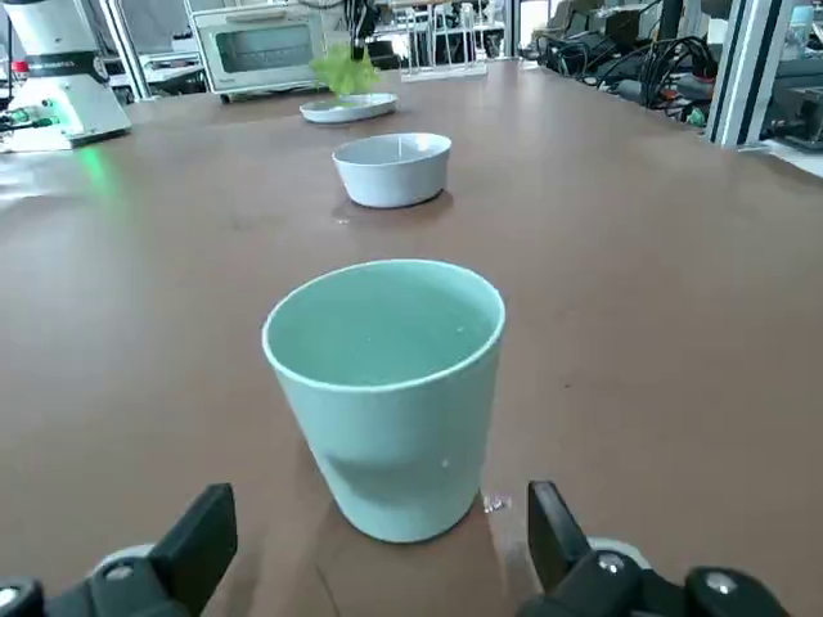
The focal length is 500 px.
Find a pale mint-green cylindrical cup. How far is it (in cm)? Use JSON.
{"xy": [387, 397], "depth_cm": 13.0}
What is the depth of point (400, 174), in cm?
44.9
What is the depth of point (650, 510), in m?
0.182
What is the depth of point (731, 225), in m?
0.383
